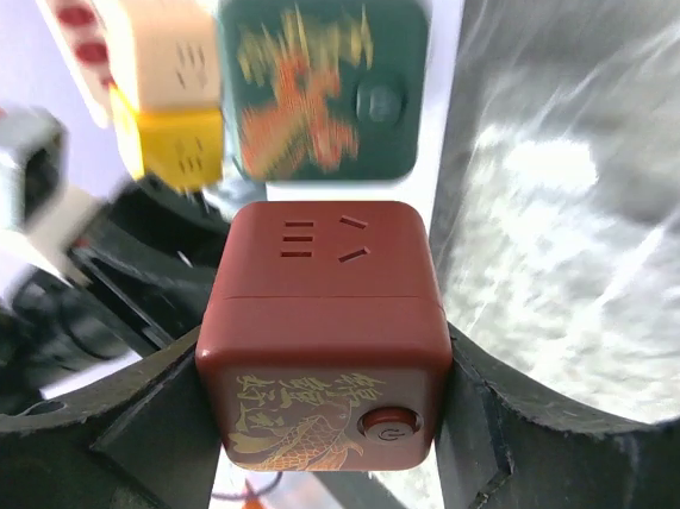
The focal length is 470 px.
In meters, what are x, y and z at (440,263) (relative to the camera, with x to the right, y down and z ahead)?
(0.055, 0.005, 0.257)

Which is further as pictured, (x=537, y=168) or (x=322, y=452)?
(x=537, y=168)

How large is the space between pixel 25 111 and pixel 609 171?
0.245 m

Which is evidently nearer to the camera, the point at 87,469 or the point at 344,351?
the point at 87,469

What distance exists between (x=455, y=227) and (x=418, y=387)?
0.149 metres

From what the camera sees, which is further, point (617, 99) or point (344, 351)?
point (617, 99)

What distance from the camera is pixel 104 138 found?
706mm

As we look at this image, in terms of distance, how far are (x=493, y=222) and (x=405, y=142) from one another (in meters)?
0.091

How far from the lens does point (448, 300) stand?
263mm

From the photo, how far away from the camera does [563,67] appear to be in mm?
165

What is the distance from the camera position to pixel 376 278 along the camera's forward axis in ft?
0.363

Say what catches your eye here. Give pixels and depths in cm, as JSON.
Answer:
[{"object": "red cube", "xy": [323, 325], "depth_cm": 10.1}]

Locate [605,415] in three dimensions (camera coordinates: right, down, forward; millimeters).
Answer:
(40, 24, 68)

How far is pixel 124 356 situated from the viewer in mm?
263

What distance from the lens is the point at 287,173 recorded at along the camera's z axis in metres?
0.147

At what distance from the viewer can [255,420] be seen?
10.9 cm

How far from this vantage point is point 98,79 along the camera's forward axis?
494 millimetres

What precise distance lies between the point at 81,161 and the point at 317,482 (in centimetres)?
57.3
